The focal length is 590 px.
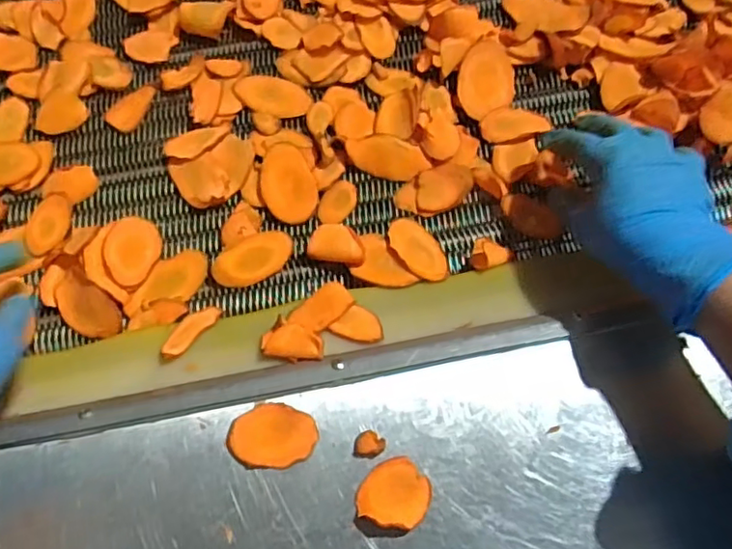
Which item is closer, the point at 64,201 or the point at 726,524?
the point at 726,524

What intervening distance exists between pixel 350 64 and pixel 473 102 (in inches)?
4.57

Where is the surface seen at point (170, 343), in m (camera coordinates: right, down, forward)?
(-0.134, 0.048, 0.405)

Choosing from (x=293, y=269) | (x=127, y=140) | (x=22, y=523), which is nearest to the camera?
(x=22, y=523)

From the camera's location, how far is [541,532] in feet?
1.128

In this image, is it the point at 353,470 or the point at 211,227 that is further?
the point at 211,227

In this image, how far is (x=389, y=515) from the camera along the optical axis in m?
0.335

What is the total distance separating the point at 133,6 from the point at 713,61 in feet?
1.688

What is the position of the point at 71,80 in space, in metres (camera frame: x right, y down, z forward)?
(-0.262, -0.173, 0.521)

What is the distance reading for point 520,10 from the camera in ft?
1.813

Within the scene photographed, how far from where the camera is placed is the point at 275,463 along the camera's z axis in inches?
13.98

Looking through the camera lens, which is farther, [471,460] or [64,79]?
[64,79]

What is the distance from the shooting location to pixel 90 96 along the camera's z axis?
0.517 meters

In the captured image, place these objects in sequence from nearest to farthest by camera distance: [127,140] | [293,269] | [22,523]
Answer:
[22,523], [293,269], [127,140]

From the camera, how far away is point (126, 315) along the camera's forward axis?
0.442m

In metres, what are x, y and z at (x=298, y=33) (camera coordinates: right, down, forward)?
(-0.062, -0.222, 0.543)

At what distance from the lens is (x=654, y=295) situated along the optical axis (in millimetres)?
343

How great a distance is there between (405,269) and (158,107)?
0.264m

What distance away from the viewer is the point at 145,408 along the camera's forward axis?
0.374m

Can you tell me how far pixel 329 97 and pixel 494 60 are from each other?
0.493 feet

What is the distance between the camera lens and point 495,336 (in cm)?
39.0

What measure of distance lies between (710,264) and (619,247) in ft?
0.165

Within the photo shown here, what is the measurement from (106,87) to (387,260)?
0.981 feet
